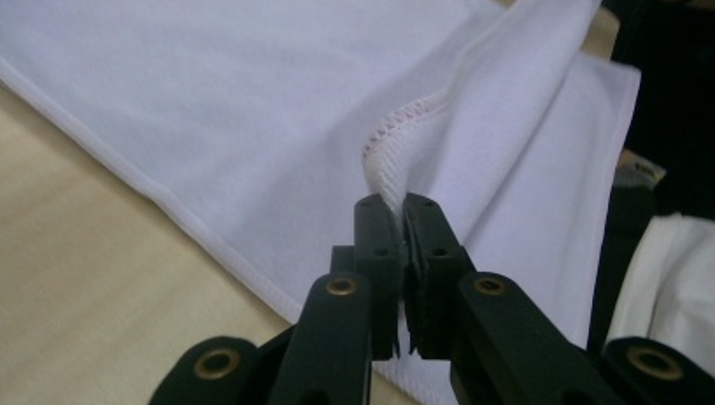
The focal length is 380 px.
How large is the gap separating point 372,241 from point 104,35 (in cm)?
23.5

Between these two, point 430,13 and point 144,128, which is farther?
point 430,13

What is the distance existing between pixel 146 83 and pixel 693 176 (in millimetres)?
567

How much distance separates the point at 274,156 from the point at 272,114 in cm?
3.3

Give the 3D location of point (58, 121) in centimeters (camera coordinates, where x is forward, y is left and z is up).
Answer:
(18.8, 14.9, 4.0)

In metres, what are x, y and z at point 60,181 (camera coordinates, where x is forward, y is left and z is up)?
(0.176, 0.139, 0.010)

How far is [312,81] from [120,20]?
12.4 centimetres

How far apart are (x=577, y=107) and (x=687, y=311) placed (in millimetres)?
176

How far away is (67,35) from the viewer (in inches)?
8.54

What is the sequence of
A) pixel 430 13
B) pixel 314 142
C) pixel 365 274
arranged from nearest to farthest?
1. pixel 365 274
2. pixel 314 142
3. pixel 430 13

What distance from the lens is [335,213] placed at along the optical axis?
21.3 cm

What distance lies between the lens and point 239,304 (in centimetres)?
17.4

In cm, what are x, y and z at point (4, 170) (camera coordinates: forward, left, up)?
(16.9, 15.8, 1.4)

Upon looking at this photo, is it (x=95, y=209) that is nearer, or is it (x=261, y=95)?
(x=95, y=209)

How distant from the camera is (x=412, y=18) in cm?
33.8

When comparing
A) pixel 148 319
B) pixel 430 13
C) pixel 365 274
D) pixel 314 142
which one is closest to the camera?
pixel 365 274

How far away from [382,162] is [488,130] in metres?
0.08

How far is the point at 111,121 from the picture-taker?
7.84 inches

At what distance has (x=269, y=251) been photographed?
0.19 meters

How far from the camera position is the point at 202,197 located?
19.3 centimetres

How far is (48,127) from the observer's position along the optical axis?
188 millimetres

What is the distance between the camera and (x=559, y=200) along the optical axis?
270 mm

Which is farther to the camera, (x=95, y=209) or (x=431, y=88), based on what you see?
(x=431, y=88)
